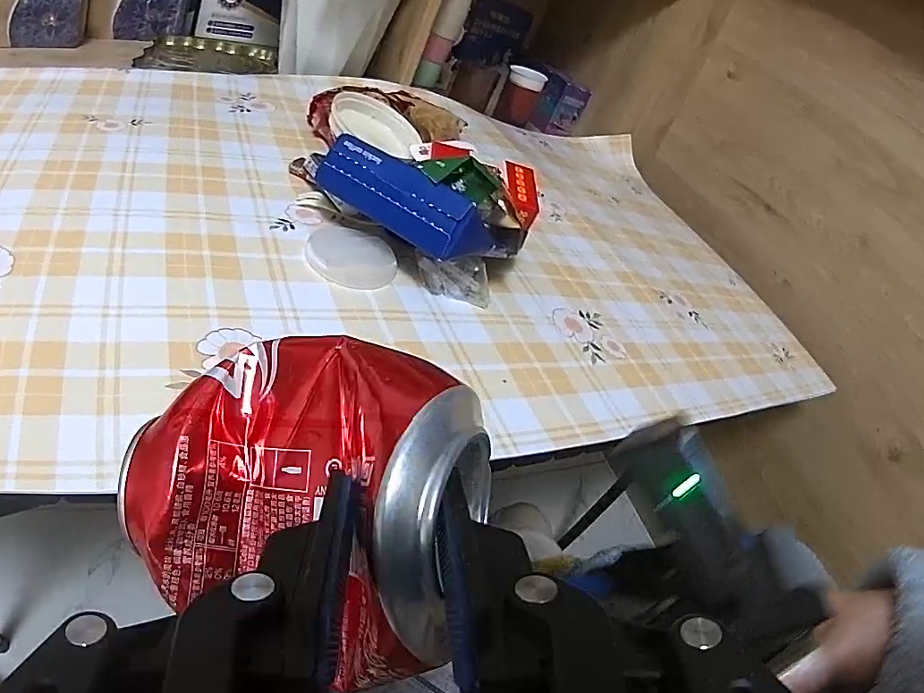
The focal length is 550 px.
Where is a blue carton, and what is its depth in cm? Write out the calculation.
Pixel: (386, 189)
Edge pixels: (390, 231), (425, 175)
Span in the image = sqrt((425 - 390)^2 + (231 - 175)^2) = 66 px
True span: about 4.3 cm
Distance from the camera = focal length * true span / span in the image = 550 * 4.3 / 66 = 35.8 cm
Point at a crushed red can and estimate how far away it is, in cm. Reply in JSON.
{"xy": [238, 463], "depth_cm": 13.0}
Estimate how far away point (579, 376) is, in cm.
37.8
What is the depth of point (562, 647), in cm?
6.3
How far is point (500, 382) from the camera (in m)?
0.345
